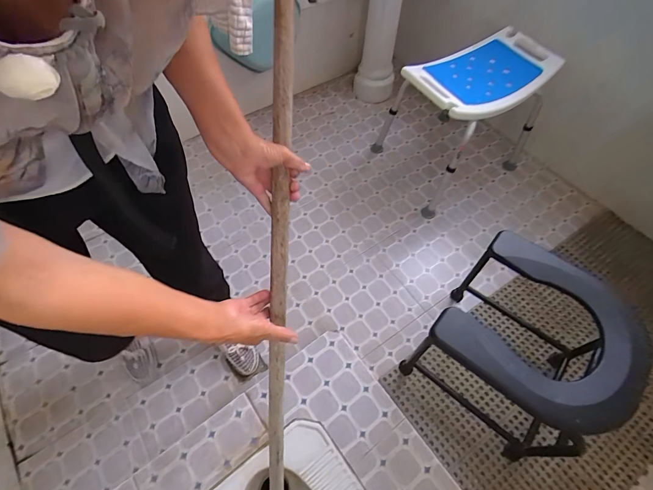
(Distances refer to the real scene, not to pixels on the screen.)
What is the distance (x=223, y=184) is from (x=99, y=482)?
1.03 meters

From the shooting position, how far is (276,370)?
0.63 meters

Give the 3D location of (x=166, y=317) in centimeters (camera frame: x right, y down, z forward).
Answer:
(-19.0, 8.6, 40.7)

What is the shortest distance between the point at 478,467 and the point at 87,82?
3.792 ft

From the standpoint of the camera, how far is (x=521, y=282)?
121.9 centimetres

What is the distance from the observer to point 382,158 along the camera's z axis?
1541 mm

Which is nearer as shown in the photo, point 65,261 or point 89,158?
point 65,261

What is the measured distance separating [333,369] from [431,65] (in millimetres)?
1086

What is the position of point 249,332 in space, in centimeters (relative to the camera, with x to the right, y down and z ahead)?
(-11.1, 12.5, 49.2)

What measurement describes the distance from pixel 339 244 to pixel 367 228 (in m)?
0.13

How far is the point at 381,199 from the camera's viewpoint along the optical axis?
4.699 ft

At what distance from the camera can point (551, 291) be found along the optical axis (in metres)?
1.19

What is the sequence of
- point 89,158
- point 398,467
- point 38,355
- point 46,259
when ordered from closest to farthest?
point 46,259 < point 89,158 < point 398,467 < point 38,355

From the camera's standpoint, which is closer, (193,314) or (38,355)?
(193,314)

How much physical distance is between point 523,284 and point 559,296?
0.11 meters

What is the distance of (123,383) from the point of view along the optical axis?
1010 millimetres

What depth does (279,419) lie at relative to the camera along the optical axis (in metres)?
0.66

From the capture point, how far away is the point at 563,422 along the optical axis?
647mm

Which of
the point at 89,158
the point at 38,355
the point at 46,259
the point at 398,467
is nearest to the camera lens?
the point at 46,259

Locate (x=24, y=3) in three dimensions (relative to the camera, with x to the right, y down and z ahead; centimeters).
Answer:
(-21.2, -16.9, 24.1)

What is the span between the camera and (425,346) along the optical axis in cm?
102.1

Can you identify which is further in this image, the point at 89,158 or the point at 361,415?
the point at 361,415

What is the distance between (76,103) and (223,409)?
828mm
